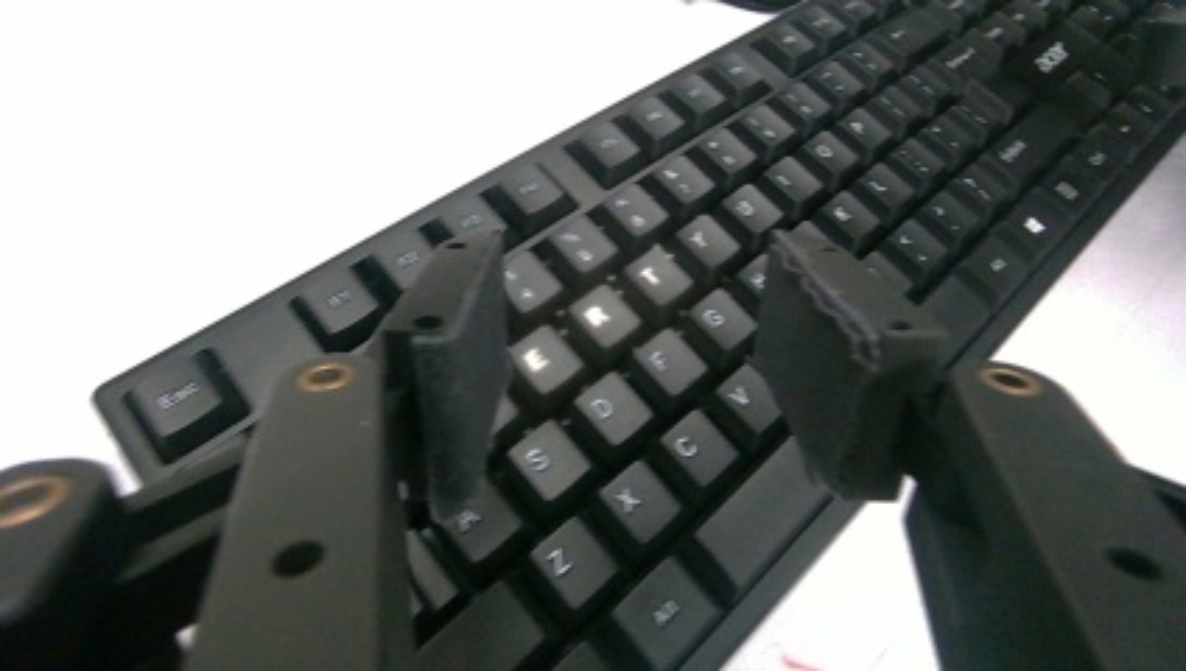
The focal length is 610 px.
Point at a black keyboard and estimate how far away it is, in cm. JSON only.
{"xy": [941, 132], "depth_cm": 19.7}
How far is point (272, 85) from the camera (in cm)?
19.5
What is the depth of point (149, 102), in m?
0.185
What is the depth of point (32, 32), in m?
0.191
